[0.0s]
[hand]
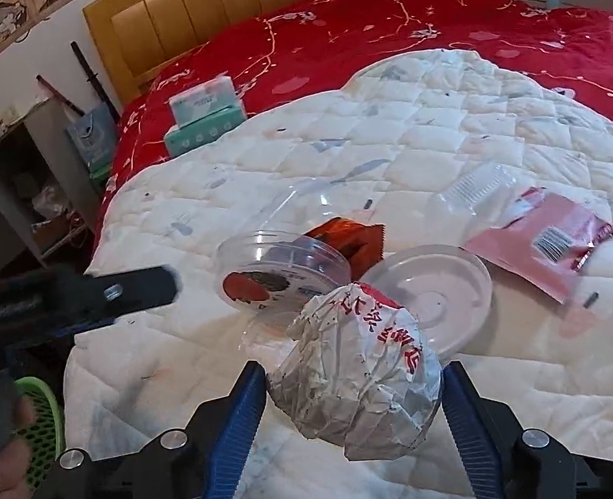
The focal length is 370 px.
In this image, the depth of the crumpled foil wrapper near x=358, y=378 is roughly 0.10 m.
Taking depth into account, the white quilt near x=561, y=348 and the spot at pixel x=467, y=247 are 0.09 m apart.
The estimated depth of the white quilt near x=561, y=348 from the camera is 0.17 m.
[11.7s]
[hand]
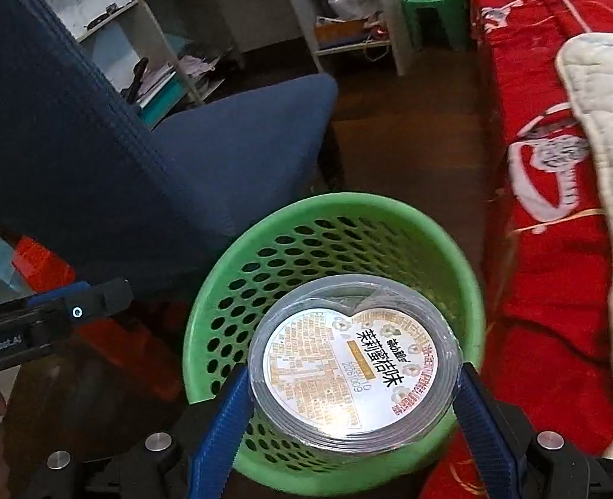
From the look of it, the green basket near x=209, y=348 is 0.36 m from the camera.
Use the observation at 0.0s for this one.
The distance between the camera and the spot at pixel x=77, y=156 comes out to 1.58 m.
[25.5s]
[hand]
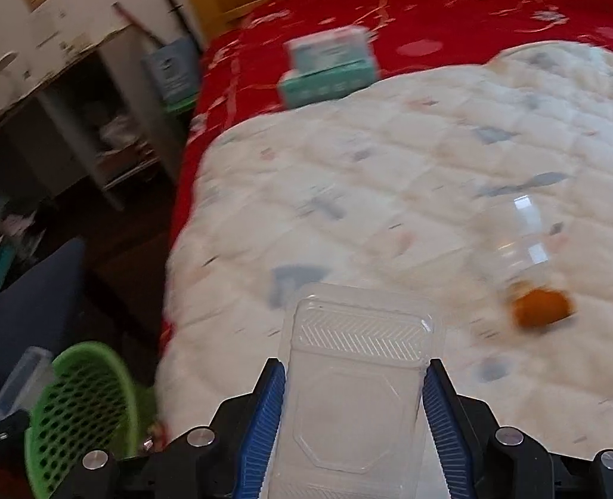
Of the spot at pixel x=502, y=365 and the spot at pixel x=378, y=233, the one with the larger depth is the spot at pixel x=378, y=233.
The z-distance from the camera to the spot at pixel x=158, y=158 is 1.52 m.
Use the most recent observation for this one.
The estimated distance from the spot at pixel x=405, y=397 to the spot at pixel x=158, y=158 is 1.64 m.
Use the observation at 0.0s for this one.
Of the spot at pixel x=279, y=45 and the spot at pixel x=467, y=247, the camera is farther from the spot at pixel x=279, y=45.
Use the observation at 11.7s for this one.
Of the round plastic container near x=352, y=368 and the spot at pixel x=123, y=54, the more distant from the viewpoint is the spot at pixel x=123, y=54.
